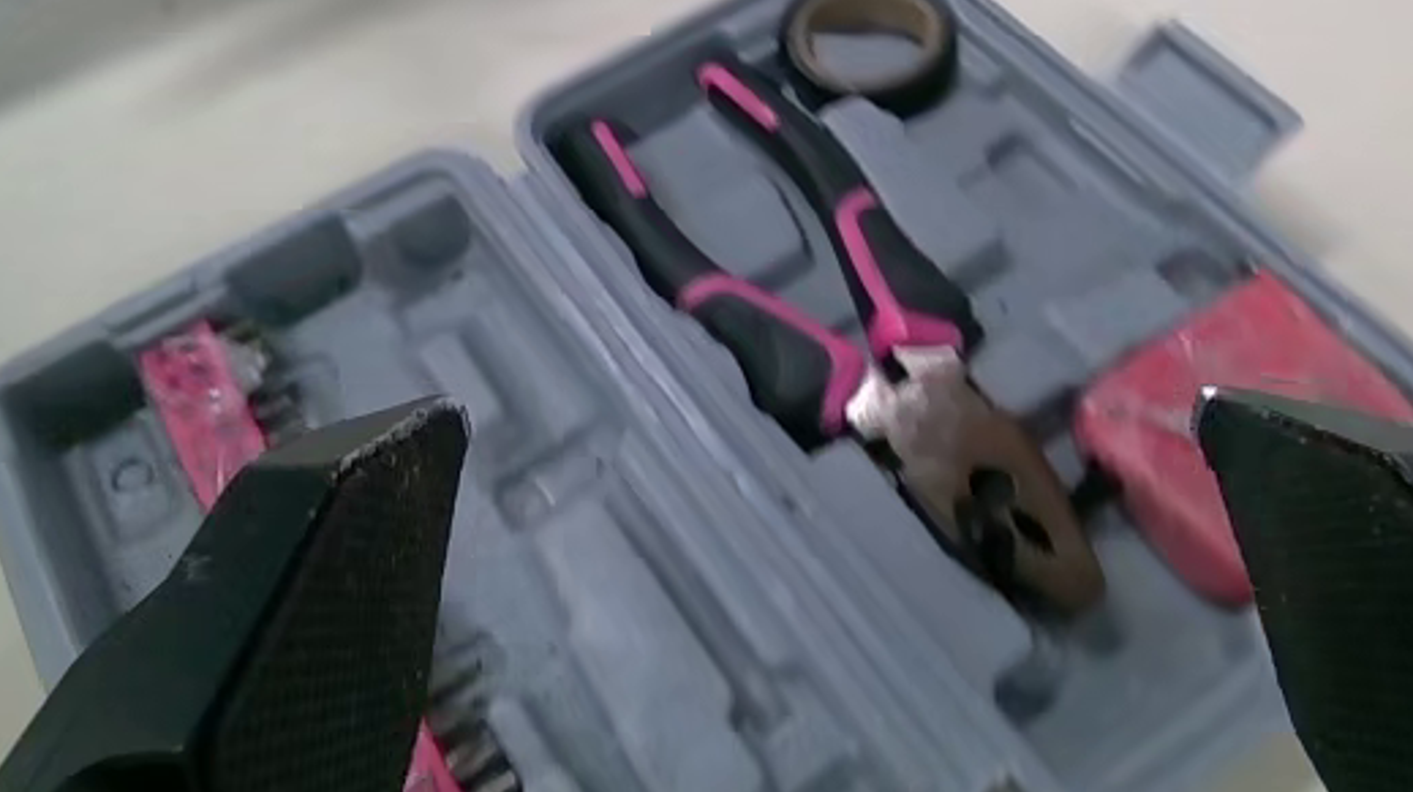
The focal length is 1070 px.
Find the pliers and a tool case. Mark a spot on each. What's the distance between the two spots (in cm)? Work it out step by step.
Pliers: at (970, 469), depth ~ 20.3 cm
Tool case: at (758, 706), depth ~ 18.7 cm
Gap in the image plane ~ 5.7 cm
Depth gap = 20.3 - 18.7 = 1.6 cm
Total distance = sqrt(gap in the image plane**2 + depth gap**2) = sqrt(5.7**2 + 1.6**2) = 5.9 cm
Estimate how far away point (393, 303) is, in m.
0.241
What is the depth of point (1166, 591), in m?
0.202
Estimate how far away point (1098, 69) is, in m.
0.277
